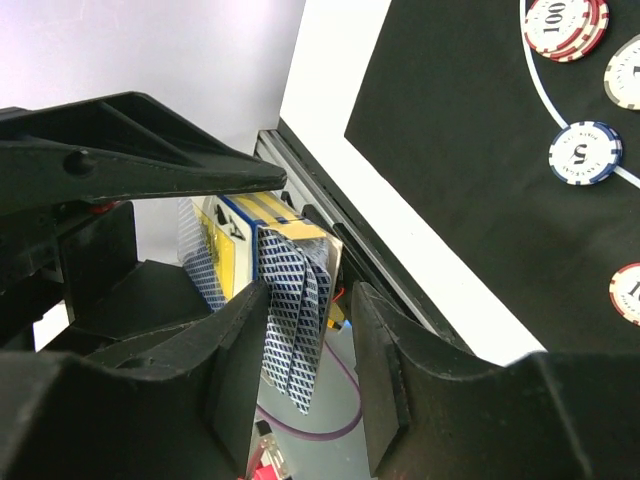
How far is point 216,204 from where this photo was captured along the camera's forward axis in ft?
0.534

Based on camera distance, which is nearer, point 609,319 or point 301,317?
point 301,317

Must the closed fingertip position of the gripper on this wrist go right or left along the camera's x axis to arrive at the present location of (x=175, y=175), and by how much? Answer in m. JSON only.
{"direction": "left", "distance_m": 0.050}

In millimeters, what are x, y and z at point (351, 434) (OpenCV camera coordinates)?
(47, 271, 542)

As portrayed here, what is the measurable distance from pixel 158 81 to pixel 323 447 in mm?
601

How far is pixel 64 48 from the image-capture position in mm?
470

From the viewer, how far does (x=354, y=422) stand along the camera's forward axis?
0.425 meters

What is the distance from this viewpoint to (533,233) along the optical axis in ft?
0.963

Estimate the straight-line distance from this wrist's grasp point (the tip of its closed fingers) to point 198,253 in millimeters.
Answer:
71

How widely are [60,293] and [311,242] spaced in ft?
0.424

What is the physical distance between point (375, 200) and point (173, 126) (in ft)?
0.980

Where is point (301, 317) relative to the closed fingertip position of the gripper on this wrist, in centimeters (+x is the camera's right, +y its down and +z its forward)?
(-0.3, 0.8, -1.6)

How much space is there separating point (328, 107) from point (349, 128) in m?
0.053

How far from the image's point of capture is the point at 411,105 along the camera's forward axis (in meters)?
0.382

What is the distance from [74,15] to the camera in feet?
1.488

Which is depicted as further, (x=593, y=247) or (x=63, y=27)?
(x=63, y=27)

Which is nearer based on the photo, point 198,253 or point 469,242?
point 198,253

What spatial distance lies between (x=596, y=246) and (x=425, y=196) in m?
0.154

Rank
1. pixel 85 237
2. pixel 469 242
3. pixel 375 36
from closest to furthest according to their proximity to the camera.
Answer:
pixel 85 237
pixel 469 242
pixel 375 36

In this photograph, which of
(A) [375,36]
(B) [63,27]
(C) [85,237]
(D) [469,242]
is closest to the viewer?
(C) [85,237]

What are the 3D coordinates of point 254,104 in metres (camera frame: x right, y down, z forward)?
(-0.103, -0.217, 0.637)

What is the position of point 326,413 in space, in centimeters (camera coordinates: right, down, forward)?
(1.3, 26.4, 59.2)

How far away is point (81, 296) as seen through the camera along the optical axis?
18.0 cm

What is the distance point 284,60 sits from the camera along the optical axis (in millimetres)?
608

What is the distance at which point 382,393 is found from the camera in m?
0.084

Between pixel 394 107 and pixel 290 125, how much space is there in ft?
0.744

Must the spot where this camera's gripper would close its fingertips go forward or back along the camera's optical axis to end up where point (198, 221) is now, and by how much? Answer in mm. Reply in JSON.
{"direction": "forward", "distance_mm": 34}
